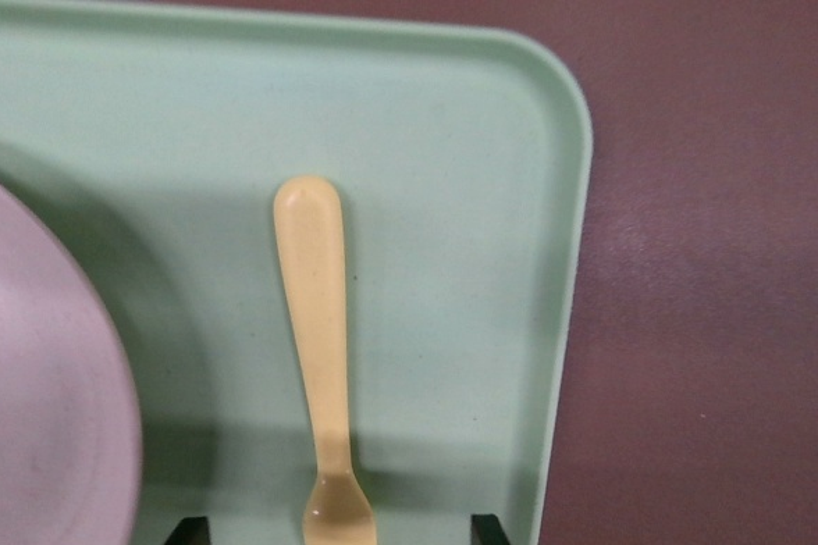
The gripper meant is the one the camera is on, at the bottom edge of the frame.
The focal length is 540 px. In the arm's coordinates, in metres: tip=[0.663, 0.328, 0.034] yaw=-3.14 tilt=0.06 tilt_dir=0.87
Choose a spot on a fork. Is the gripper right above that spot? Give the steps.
Fork: at (337, 522)
Where the gripper would land: (346, 498)
Error right in the picture ≈ -0.004 m
Error up in the picture ≈ -0.008 m
Picture right, in the arm's axes = (cos(yaw), sin(yaw)) = (cos(-3.14), sin(-3.14)) = (-1.000, -0.002)
Picture up, in the arm's axes = (-sin(yaw), cos(yaw)) = (0.002, -1.000)
Move = error right × picture right + error up × picture up = -0.004 × (-1.000, -0.002) + (-0.008) × (0.002, -1.000) = (0.004, 0.008) m
New position = tip + move = (0.663, 0.328) + (0.004, 0.008) = (0.667, 0.336) m
Length of the move = √(0.004² + 0.008²) = 0.009 m
Lined up (within 0.02 m)? 0.009 < 0.02, so yes
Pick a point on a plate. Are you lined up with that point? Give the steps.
Plate: at (34, 444)
Where the gripper would land: (346, 498)
Error right in the picture ≈ -0.113 m
Error up in the picture ≈ 0.017 m
Picture right, in the arm's axes = (cos(yaw), sin(yaw)) = (cos(-3.14), sin(-3.14)) = (-1.000, -0.002)
Picture up, in the arm's axes = (-sin(yaw), cos(yaw)) = (0.002, -1.000)
Move = error right × picture right + error up × picture up = -0.113 × (-1.000, -0.002) + 0.017 × (0.002, -1.000) = (0.113, -0.017) m
New position = tip + move = (0.663, 0.328) + (0.113, -0.017) = (0.776, 0.311) m
Length of the move = √(0.113² + (-0.017)²) = 0.114 m
Lined up (within 0.02 m)? 0.114 ≥ 0.02, so no
